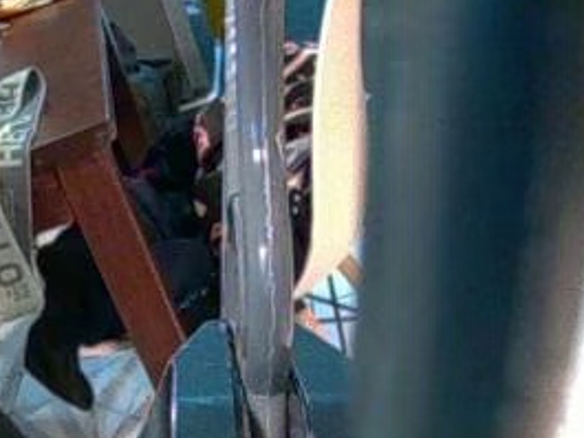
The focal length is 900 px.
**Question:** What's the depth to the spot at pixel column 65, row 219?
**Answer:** approx. 686mm

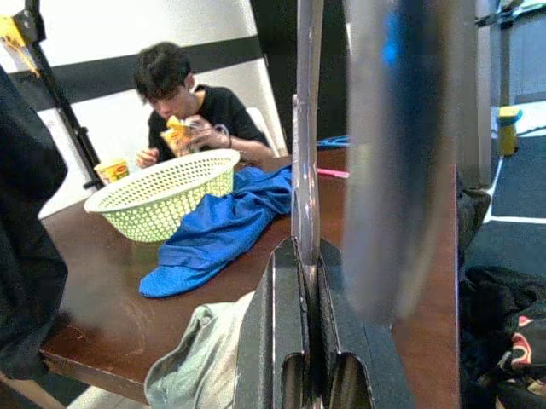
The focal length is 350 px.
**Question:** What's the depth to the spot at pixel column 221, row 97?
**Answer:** approx. 1215mm

